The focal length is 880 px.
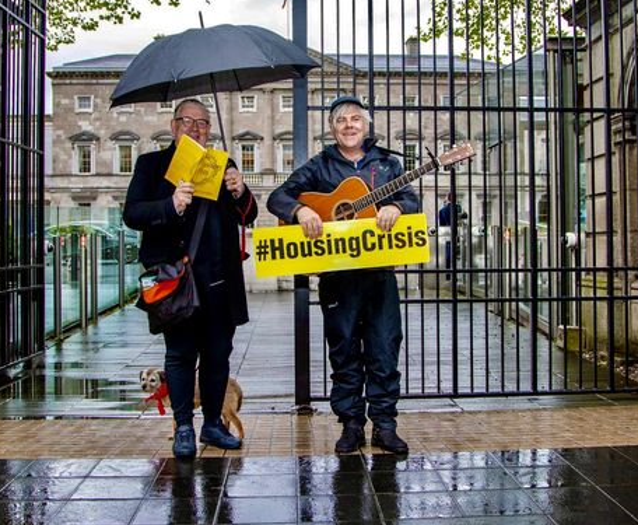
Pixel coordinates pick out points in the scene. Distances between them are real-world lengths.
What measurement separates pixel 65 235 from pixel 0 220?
6.47 metres

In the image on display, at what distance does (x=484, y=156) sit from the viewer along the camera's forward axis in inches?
274

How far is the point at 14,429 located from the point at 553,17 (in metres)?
15.2

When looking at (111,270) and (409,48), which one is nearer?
(111,270)

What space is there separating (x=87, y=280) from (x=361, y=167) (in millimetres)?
10609

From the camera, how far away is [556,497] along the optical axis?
451 cm

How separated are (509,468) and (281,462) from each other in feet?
4.33

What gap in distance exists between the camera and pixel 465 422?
6428 mm

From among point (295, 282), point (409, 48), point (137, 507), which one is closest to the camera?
point (137, 507)

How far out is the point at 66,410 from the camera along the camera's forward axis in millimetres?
7136

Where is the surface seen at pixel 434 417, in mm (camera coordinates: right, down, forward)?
(855, 1148, 6579)

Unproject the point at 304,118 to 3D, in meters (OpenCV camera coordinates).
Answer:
(-0.11, -1.10, 6.71)

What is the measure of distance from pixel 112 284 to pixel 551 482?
47.2 ft

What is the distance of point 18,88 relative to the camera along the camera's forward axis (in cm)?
865

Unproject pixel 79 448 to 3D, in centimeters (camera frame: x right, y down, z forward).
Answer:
(-153, 118, 568)

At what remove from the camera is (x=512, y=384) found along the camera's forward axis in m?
8.37

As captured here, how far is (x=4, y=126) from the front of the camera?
27.0 feet

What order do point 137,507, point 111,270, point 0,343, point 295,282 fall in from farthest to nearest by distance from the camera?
point 111,270 > point 0,343 > point 295,282 > point 137,507

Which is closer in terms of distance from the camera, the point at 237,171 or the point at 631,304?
the point at 237,171

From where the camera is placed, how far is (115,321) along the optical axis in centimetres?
1606

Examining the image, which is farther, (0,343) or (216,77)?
(0,343)

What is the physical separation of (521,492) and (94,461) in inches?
98.3

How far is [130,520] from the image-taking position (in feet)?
13.8
